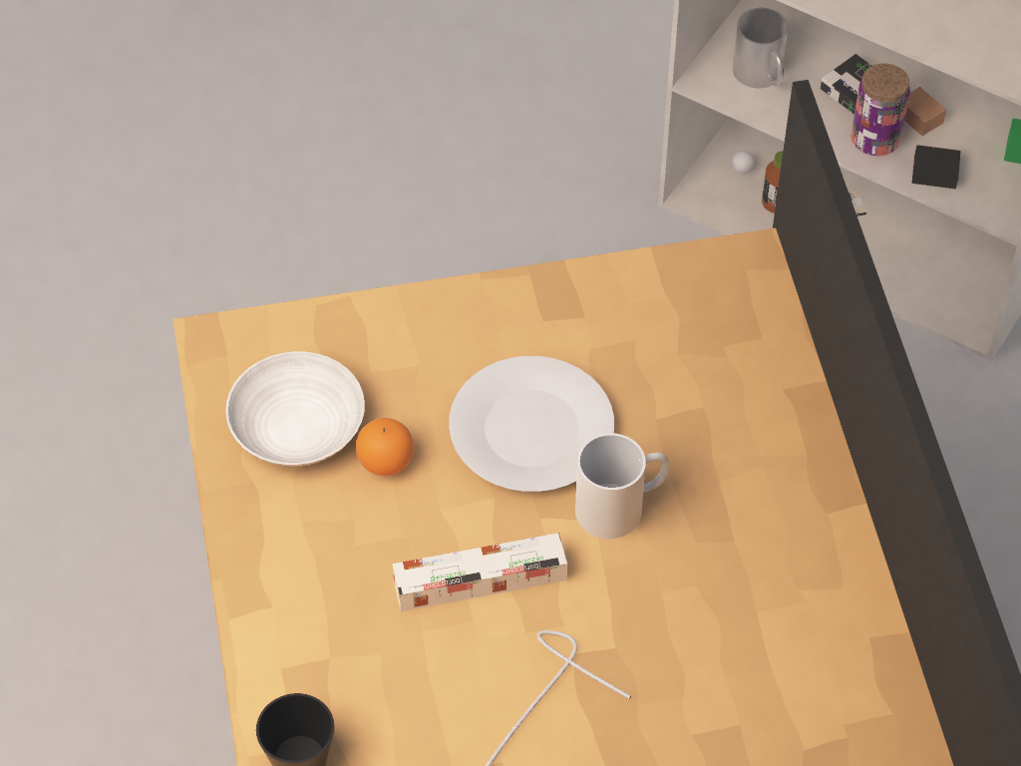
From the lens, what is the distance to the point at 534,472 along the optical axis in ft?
9.963

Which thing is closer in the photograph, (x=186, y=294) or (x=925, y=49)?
(x=925, y=49)

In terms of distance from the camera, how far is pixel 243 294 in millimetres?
4196

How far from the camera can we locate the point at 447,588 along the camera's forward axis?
2910 mm

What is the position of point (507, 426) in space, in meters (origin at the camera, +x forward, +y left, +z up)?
(3.082, 0.004, -0.054)

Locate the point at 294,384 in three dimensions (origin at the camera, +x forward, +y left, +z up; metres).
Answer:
(3.109, 0.271, -0.002)

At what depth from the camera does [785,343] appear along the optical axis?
316.3 centimetres

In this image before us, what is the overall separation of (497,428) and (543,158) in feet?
4.510

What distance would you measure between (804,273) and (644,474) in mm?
396

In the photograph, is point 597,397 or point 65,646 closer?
point 597,397

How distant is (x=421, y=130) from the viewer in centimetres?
441.3

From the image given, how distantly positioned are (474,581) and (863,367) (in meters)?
0.526

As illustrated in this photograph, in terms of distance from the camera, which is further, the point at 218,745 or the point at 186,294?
the point at 186,294

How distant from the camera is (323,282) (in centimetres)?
421.1

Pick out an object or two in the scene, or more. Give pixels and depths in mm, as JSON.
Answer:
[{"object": "box", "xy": [480, 572], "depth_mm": 2916}, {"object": "plate", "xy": [527, 422], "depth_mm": 3085}]

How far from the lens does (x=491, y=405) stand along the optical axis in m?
3.099

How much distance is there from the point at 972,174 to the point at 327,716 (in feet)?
5.473

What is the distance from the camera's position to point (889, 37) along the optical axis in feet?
12.210
